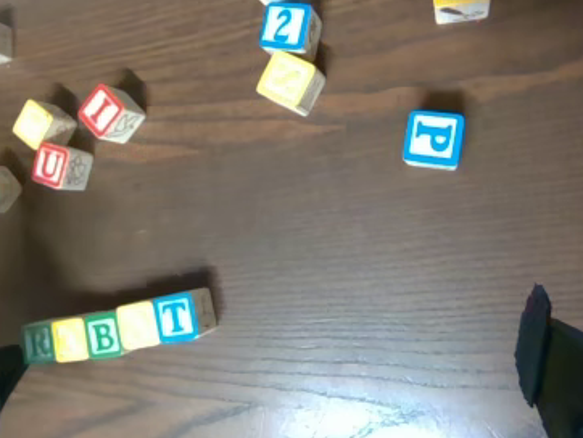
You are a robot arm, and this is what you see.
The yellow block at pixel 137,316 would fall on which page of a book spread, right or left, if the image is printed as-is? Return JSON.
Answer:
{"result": "left"}
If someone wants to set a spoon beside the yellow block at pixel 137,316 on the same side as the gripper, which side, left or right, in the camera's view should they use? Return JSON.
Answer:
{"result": "right"}
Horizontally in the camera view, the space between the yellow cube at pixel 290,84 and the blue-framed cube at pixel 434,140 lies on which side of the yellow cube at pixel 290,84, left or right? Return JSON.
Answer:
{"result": "right"}
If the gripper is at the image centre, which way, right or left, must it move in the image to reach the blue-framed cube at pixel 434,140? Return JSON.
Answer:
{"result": "right"}
